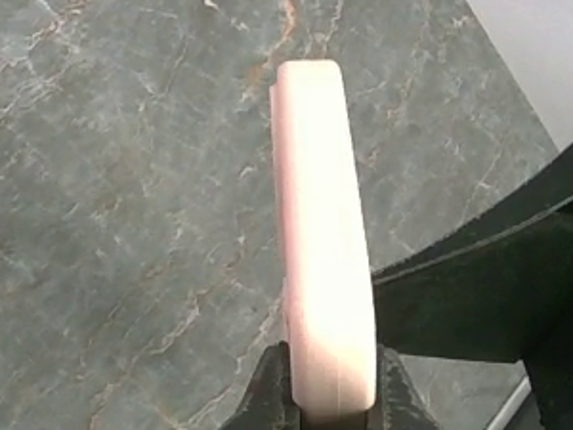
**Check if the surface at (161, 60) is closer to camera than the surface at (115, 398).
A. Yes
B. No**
B

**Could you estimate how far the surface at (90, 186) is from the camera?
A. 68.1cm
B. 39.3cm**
B

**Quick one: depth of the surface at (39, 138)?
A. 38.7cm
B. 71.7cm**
A

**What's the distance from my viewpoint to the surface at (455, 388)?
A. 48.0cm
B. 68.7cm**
A

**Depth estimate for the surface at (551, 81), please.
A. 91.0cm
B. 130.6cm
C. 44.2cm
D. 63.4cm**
D

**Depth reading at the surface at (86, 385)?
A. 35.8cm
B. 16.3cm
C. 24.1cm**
A

